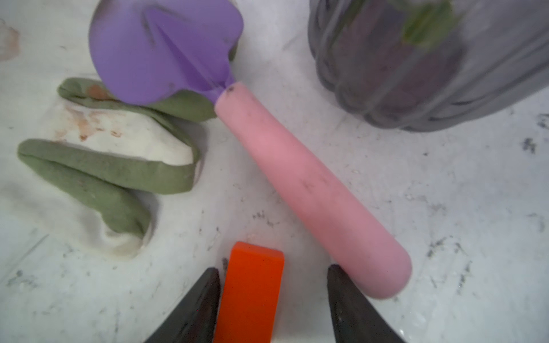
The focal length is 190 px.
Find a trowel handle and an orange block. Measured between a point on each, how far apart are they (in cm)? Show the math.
Trowel handle: at (364, 249), depth ≈ 7.6 cm
Orange block: at (256, 263), depth ≈ 8.7 cm
Difference across the image ≈ 4.5 cm
Depth difference = 8.7 - 7.6 = 1.1 cm
Distance = √(difference across the image² + depth difference²) = √(4.5² + 1.1²) = 4.6 cm
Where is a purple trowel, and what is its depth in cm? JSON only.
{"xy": [161, 44], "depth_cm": 8.5}
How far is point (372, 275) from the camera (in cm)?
7.6
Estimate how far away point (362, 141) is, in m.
0.106
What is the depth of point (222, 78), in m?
0.081
